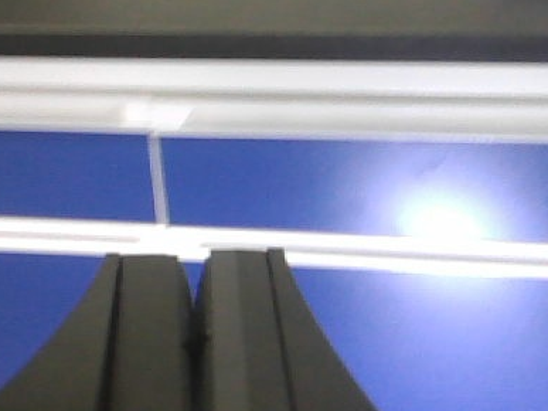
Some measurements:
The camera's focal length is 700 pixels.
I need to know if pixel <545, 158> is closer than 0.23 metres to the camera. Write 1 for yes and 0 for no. 0
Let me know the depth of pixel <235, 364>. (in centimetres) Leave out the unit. 9.2
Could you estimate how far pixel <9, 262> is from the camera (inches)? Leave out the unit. 25.3
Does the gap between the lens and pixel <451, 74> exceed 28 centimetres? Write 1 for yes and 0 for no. 1
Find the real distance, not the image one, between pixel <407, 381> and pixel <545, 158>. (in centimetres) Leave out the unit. 30.1
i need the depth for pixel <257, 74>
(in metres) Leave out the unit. 0.491
